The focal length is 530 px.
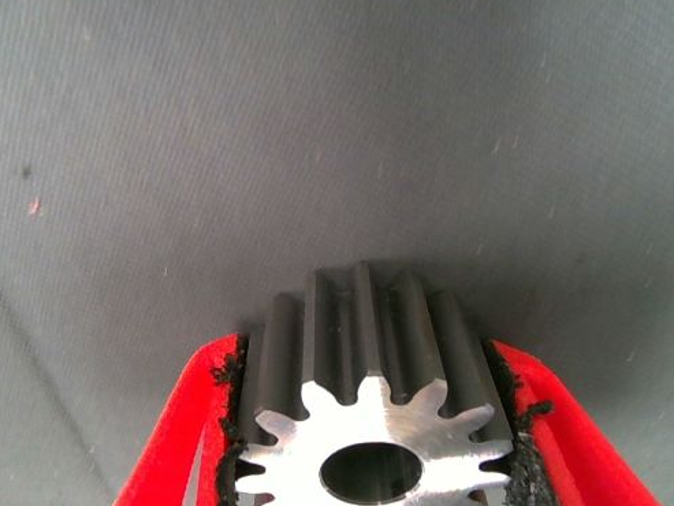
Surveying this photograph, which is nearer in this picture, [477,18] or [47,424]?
[477,18]

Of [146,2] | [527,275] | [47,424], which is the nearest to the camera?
[146,2]

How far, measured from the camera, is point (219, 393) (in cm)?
8.2

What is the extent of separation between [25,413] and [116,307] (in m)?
0.039

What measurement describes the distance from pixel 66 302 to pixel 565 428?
3.24 inches

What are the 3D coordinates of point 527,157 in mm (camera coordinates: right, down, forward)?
(28, -14, 79)

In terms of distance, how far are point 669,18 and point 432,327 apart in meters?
0.055

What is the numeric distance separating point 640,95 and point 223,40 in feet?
0.191

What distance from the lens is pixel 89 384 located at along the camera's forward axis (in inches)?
4.11

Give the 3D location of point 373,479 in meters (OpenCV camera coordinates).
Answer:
(0.006, 0.036, 0.086)

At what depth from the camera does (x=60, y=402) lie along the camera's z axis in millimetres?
108

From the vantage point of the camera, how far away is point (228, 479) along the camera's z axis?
7.0 cm

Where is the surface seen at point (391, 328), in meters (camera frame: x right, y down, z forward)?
(0.008, 0.012, 0.084)

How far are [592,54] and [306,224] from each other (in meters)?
0.047

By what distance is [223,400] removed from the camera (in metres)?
0.080

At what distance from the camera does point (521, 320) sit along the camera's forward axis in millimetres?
97

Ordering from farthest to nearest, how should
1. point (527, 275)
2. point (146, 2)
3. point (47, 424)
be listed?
1. point (47, 424)
2. point (527, 275)
3. point (146, 2)

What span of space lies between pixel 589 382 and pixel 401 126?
66 mm

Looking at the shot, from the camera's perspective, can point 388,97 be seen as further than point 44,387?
No

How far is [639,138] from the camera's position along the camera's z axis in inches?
3.08

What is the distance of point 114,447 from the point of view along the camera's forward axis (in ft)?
0.379

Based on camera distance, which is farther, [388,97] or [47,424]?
[47,424]

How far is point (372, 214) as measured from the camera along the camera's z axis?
8.4cm
